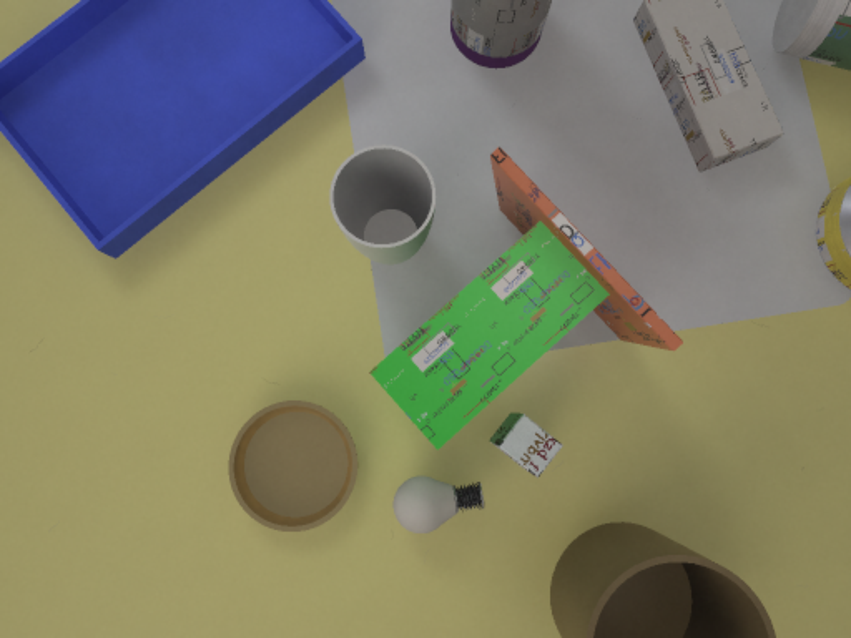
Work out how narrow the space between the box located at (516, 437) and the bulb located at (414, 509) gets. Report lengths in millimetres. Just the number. 23
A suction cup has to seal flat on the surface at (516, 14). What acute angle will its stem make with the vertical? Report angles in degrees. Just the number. 90
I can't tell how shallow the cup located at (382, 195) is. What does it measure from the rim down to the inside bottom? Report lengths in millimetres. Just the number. 85
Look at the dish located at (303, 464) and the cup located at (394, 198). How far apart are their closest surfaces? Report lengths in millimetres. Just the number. 95
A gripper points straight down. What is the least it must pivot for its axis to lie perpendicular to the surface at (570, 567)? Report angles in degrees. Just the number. 89
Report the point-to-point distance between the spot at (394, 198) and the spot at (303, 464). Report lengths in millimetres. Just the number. 176
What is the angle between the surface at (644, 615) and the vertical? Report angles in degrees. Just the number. 90
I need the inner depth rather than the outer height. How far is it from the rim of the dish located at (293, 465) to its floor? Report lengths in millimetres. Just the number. 10
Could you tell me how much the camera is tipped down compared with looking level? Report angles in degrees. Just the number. 83
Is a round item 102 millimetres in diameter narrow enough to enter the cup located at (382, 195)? no
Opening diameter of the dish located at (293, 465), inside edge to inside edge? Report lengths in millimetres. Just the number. 73
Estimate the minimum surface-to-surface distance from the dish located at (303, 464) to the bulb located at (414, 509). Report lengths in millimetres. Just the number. 25
